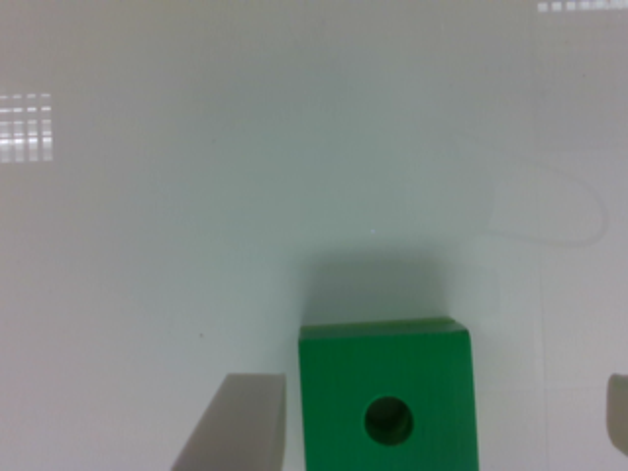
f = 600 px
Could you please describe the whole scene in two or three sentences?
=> A green block with a round hole in its face sits at the bottom of the view on a pale, glossy surface. Greyish gripper fingers show at the lower left and at the right edge. Bright grid-patterned reflections appear near the upper left and upper right of the surface.
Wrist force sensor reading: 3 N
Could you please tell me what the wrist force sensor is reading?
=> The wrist force sensor is reading 3 N.
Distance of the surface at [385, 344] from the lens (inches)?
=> 8.2 in
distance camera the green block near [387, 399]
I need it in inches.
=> 8.8 in
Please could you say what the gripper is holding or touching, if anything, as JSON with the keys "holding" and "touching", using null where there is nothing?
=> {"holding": null, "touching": null}
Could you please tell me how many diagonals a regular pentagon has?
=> A regular pentagon has five diagonals.
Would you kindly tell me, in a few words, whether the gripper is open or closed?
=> The gripper is open.
